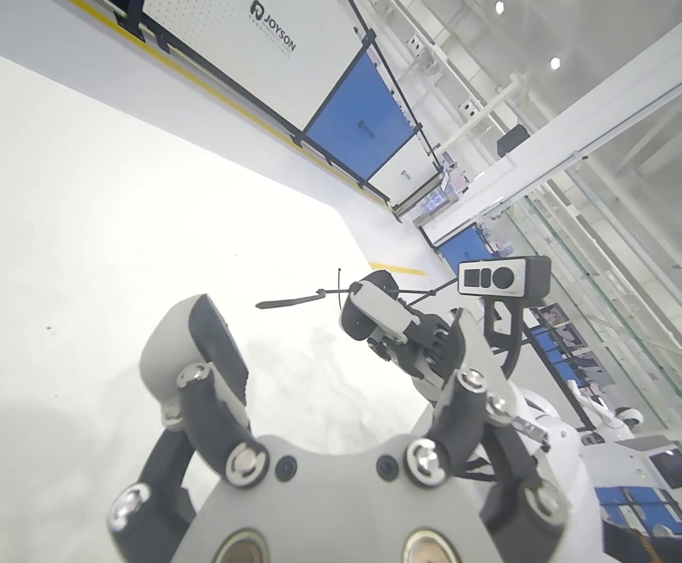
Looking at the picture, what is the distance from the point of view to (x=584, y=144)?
2.24 m

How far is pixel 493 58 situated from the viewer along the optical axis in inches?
145.55

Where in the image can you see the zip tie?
[291, 301]

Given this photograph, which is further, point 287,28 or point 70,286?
point 287,28

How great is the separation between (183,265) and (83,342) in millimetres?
120

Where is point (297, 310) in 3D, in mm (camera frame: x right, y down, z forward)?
(-61, 22, 389)

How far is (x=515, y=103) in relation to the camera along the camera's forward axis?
3.52m

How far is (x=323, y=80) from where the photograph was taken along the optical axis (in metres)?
1.81

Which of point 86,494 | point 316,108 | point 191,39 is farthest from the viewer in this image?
point 316,108

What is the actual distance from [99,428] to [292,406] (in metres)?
0.18

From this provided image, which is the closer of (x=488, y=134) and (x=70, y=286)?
(x=70, y=286)

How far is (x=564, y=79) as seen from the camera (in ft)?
9.63

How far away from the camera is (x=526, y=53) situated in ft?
10.49

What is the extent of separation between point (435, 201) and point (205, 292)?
4.01m

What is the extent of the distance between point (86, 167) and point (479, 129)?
5.12 m

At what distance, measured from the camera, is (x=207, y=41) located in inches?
55.40

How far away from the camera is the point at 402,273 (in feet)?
8.36

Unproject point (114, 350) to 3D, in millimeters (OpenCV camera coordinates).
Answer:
(-183, 44, 198)
